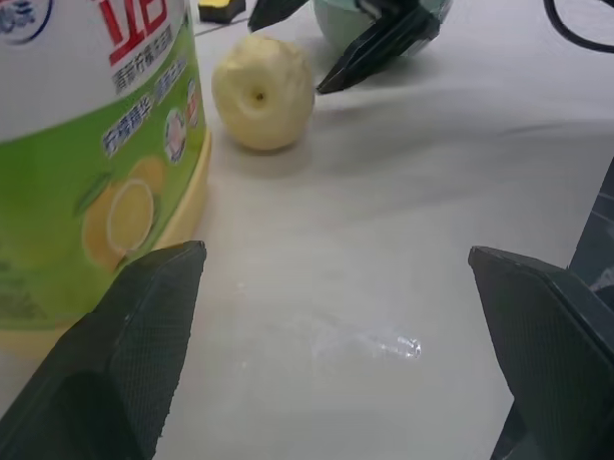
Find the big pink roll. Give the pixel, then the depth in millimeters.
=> not in this picture
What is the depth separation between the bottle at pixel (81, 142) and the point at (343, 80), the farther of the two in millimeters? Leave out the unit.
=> 153
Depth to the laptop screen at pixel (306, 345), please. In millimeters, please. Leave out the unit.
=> no laptop screen in this image
